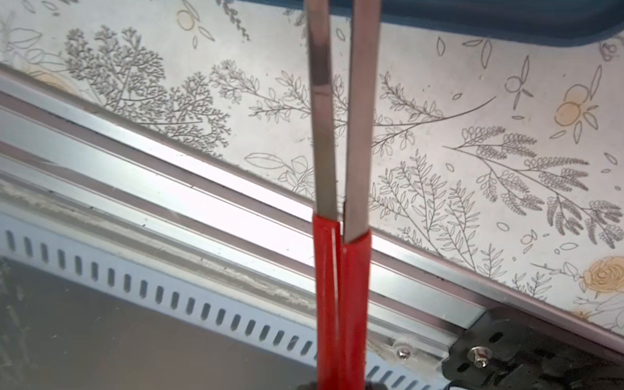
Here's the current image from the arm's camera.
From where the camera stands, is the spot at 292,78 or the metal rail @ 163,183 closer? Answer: The spot at 292,78
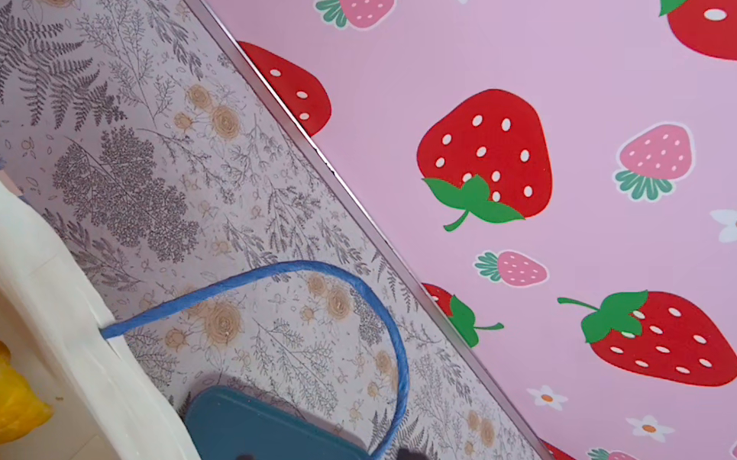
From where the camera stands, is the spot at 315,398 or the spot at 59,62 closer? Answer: The spot at 59,62
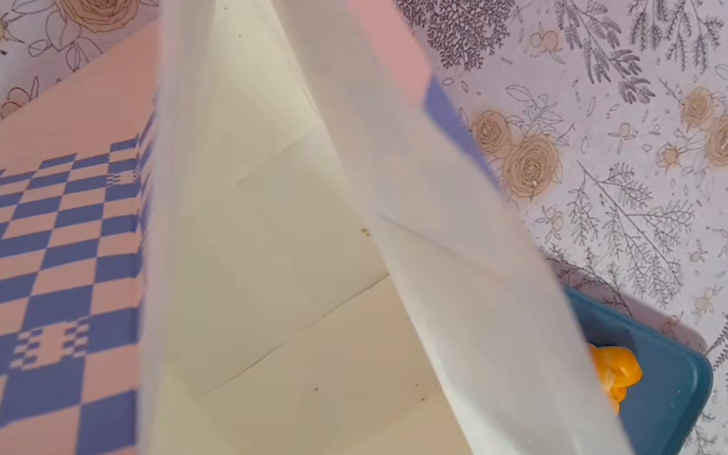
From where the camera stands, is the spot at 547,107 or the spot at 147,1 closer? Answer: The spot at 147,1
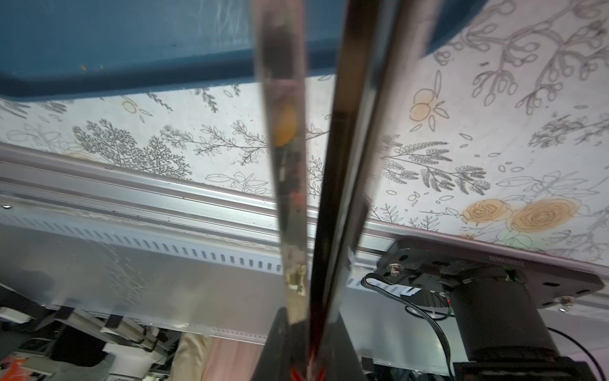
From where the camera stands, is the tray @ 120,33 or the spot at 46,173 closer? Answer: The tray @ 120,33
